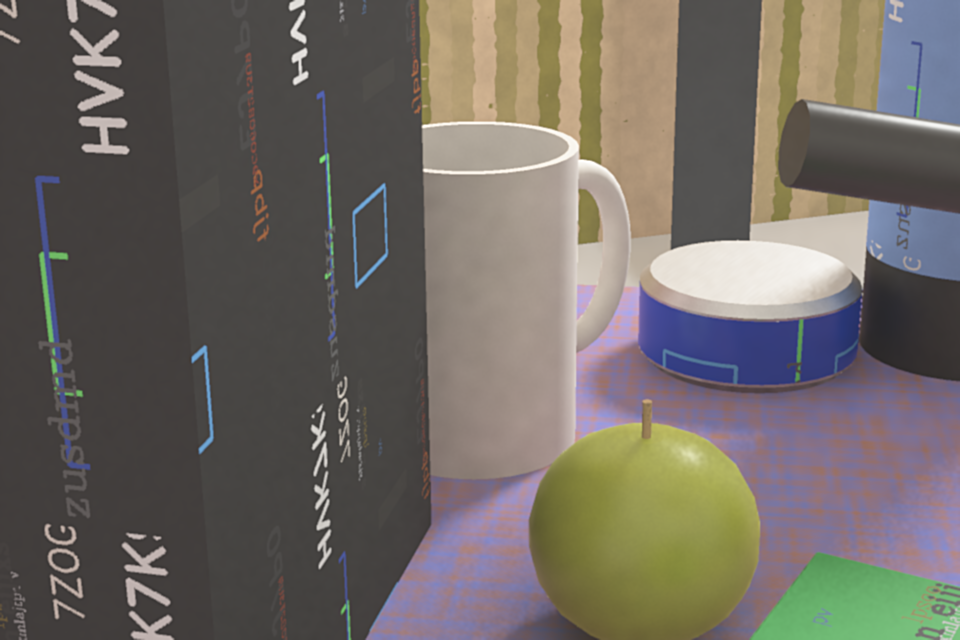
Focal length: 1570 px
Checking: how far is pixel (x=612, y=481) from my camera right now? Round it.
40 cm

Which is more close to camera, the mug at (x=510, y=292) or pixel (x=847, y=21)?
the mug at (x=510, y=292)

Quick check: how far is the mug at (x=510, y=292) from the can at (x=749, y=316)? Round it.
11 cm

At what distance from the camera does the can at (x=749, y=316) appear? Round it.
57 cm

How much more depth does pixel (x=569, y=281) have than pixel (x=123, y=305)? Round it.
22 cm

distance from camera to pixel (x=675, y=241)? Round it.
306 cm

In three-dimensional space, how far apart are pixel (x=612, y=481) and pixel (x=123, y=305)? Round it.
15 cm

